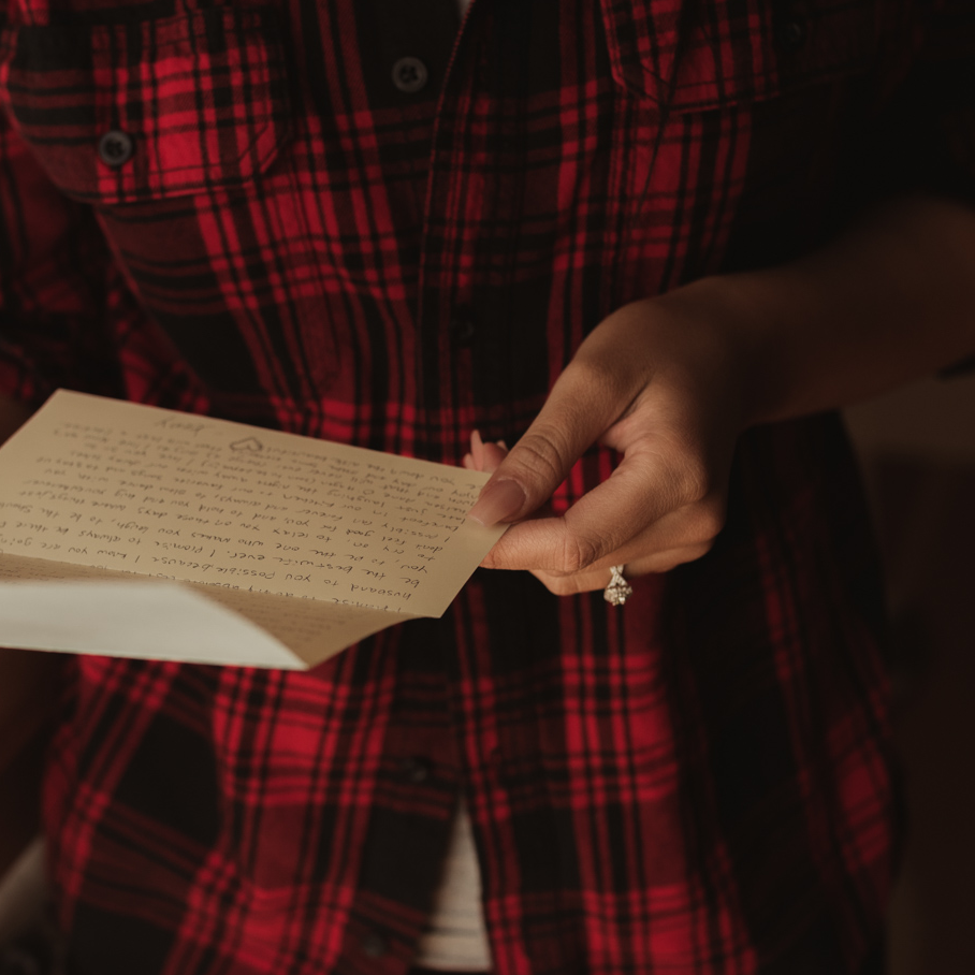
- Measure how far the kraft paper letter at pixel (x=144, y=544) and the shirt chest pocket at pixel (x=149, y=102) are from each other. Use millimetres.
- ~179 millimetres
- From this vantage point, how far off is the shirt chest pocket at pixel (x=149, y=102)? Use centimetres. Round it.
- I'd say 53 centimetres.
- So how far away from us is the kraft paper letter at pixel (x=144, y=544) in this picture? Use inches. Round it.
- The kraft paper letter at pixel (x=144, y=544) sits about 18 inches away.
